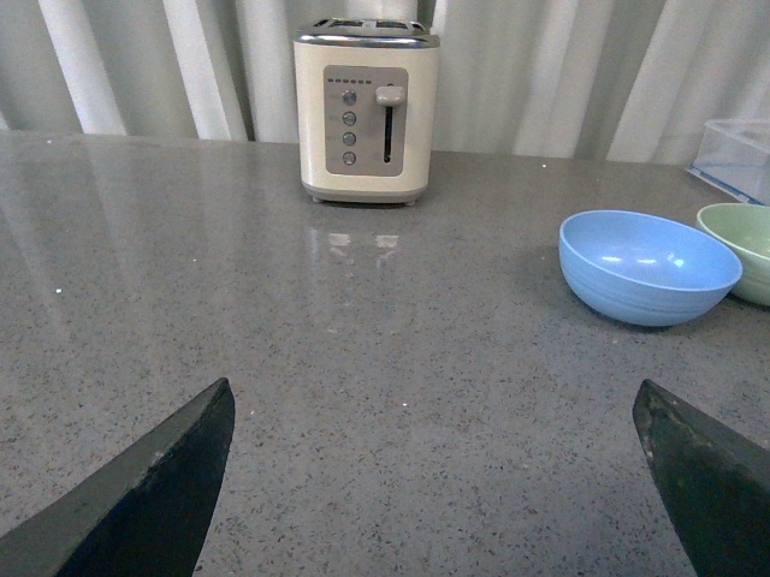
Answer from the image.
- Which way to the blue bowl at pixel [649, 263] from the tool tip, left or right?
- Right
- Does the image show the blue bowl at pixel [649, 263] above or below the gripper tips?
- Above
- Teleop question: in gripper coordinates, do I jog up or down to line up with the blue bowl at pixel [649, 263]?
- Down
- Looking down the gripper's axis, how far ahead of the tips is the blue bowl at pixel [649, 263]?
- Roughly 12.3 inches
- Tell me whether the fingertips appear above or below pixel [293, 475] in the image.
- Above
